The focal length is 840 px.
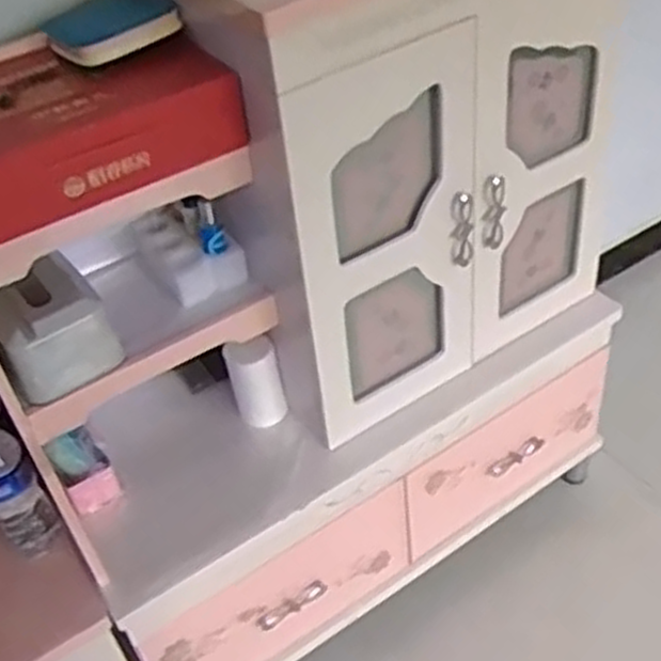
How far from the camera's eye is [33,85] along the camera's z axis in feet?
2.722

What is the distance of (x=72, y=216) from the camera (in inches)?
31.96

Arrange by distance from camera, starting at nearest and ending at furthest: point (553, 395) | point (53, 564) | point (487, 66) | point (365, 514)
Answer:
1. point (487, 66)
2. point (53, 564)
3. point (365, 514)
4. point (553, 395)

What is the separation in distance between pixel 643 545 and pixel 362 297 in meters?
0.869

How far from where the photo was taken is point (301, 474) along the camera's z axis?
1.169 m

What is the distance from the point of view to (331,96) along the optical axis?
2.736 ft

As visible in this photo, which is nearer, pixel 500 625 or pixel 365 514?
pixel 365 514

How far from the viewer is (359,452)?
1.174 m

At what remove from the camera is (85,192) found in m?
0.807

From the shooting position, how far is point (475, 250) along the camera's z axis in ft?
3.623

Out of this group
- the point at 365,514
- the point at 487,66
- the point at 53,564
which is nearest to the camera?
the point at 487,66

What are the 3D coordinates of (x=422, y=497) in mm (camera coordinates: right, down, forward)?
(141, 255, 1295)

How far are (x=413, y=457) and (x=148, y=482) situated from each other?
38.8 centimetres

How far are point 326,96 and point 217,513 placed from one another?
1.830 feet

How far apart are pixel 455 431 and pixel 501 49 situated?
563mm

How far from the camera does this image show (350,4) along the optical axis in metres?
0.785

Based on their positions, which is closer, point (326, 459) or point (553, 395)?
point (326, 459)

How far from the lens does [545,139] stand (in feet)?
3.513

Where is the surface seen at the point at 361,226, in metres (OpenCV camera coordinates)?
(0.036, -0.120, 0.967)

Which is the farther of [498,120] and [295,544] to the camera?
[295,544]

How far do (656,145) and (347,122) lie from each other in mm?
1522

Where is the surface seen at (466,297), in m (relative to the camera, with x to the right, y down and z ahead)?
(0.185, -0.045, 1.146)

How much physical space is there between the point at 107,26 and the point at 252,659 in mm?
901
